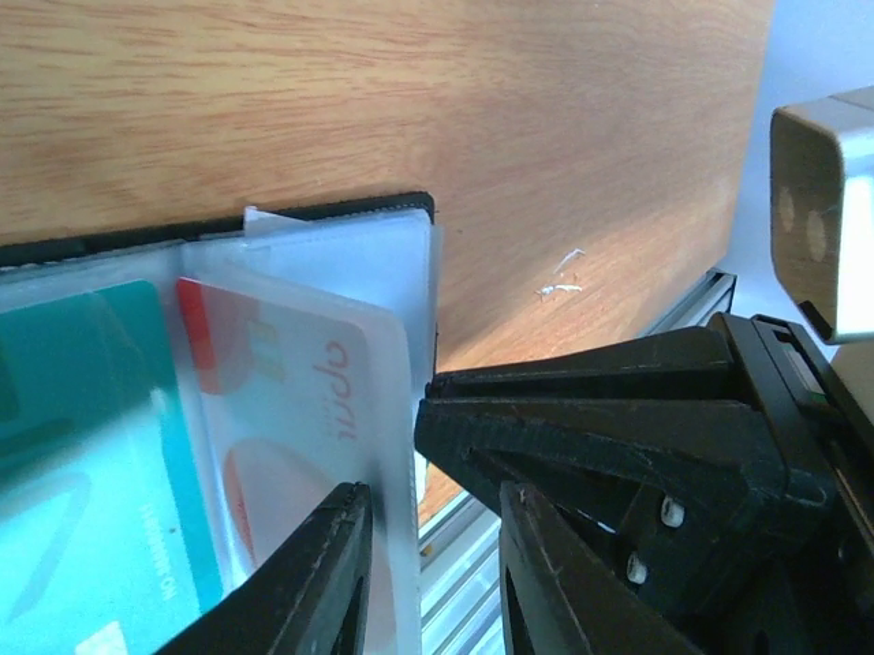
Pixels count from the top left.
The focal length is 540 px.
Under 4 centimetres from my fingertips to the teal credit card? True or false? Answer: false
